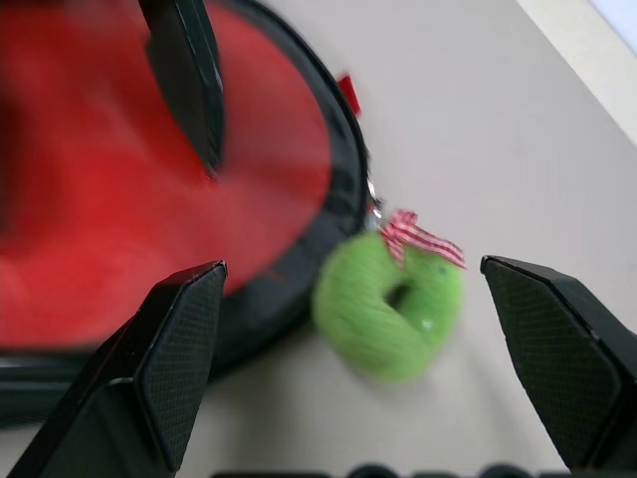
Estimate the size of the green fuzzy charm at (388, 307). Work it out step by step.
Actual size ≈ 5.6 cm
Edges: (321, 273), (448, 337)
Size in the image = sqrt((448 - 321)^2 + (337 - 273)^2) = 142 px
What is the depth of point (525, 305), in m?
0.085
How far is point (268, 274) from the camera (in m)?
0.144
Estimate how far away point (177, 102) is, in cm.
13.3
